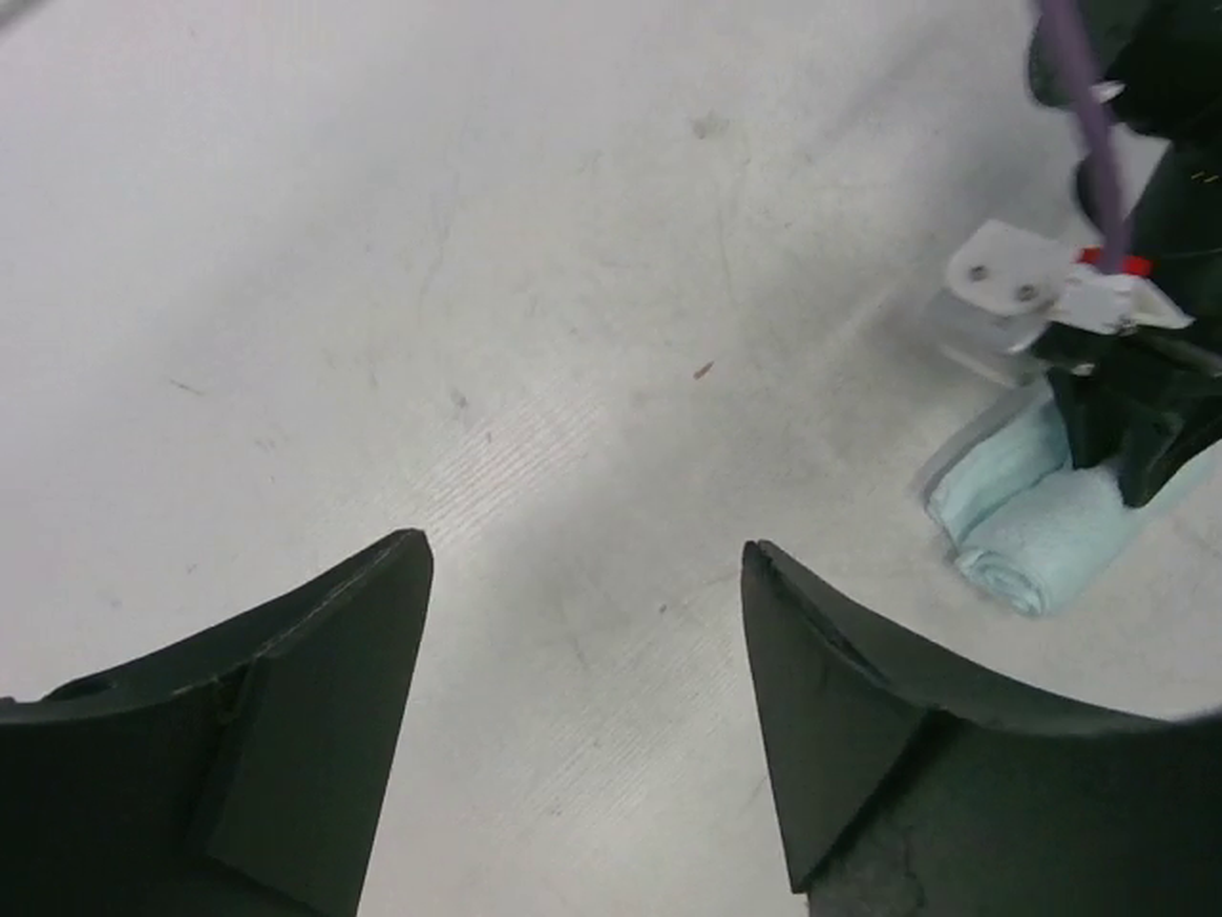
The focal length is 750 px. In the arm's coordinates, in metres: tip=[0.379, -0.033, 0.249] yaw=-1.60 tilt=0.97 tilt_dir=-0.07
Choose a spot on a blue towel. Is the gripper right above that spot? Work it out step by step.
Blue towel: at (1037, 526)
Going straight down, the gripper lands at: (579, 537)
Gap right in the image ≈ 0.227 m
Gap up in the image ≈ 0.007 m
Image right, in the arm's axes = (cos(yaw), sin(yaw)) = (cos(-1.60), sin(-1.60)) = (-0.029, -1.000)
Image up, in the arm's axes = (-sin(yaw), cos(yaw)) = (1.000, -0.029)
Move = gap right × image right + gap up × image up = 0.227 × (-0.029, -1.000) + 0.007 × (1.000, -0.029) = (0.000, -0.227) m
Target = tip + move = (0.379, -0.033) + (0.000, -0.227) = (0.379, -0.260) m
Length of the move = √(0.000² + (-0.227)²) = 0.227 m
Lined up (within 0.02 m)? 0.227 ≥ 0.02, so no
